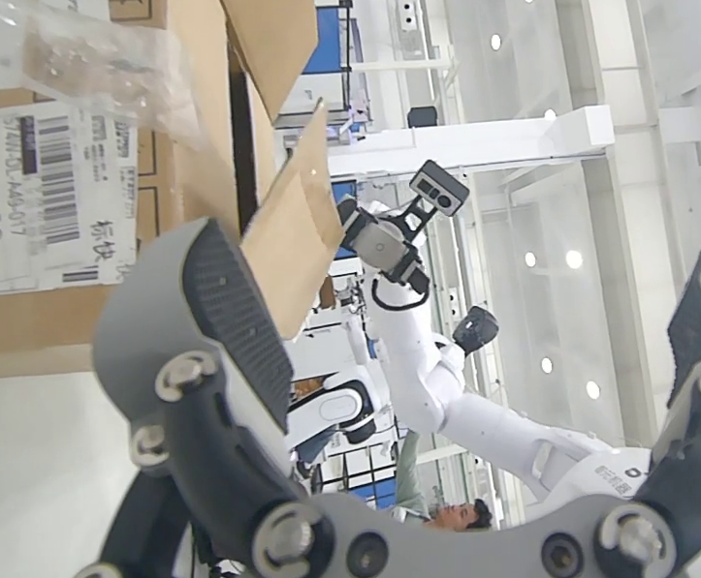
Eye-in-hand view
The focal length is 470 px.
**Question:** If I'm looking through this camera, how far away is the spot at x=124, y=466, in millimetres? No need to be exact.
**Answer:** around 498 mm

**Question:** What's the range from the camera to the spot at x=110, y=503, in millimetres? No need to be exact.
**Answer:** around 463 mm

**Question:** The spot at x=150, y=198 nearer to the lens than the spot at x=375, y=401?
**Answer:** yes

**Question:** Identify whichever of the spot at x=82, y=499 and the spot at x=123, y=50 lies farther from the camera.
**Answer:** the spot at x=82, y=499

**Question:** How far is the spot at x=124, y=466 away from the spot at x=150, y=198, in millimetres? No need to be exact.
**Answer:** around 354 mm

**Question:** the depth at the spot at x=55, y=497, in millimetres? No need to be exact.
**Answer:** around 395 mm

